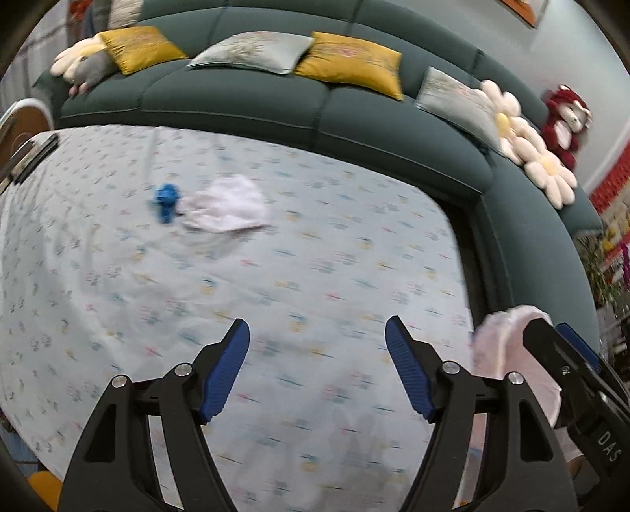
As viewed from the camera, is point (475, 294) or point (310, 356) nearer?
point (310, 356)

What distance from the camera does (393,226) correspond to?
0.333 meters

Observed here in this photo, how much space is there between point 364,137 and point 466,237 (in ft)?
2.428

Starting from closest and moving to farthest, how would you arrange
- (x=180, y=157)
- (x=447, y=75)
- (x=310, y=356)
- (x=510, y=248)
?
1. (x=310, y=356)
2. (x=180, y=157)
3. (x=510, y=248)
4. (x=447, y=75)

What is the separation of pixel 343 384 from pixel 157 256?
237 mm

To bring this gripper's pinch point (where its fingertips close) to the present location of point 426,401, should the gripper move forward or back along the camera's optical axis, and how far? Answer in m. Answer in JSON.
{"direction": "back", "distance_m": 0.067}

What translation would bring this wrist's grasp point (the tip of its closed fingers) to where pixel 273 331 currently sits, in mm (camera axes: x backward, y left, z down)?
(-89, 39, 36)

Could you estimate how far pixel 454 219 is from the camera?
1.078m

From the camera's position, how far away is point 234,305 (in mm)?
224

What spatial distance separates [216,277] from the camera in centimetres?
23.5

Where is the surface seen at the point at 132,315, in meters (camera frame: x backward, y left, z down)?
(-0.188, 0.185, 0.060)

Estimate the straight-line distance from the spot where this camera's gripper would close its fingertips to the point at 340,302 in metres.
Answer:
0.124

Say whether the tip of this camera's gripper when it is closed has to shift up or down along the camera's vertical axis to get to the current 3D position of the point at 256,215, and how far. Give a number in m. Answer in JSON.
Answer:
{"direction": "up", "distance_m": 0.082}

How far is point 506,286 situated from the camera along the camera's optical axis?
0.555 meters

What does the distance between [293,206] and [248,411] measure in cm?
24.5

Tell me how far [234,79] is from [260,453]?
0.951m

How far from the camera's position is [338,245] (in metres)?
0.291

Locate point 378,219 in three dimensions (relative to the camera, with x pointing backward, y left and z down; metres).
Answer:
(-0.334, -0.088, -0.052)

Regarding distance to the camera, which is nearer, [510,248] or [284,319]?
[284,319]

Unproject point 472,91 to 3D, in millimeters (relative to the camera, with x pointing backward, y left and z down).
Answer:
(-771, -749, -786)

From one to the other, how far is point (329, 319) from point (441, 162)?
2.477ft

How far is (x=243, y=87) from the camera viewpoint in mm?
636

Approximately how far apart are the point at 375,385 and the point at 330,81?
37.89 inches

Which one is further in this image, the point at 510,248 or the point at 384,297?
the point at 510,248

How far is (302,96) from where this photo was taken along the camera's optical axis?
0.672 meters

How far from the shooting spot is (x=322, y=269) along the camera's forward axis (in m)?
0.268

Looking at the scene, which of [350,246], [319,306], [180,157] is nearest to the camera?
[319,306]
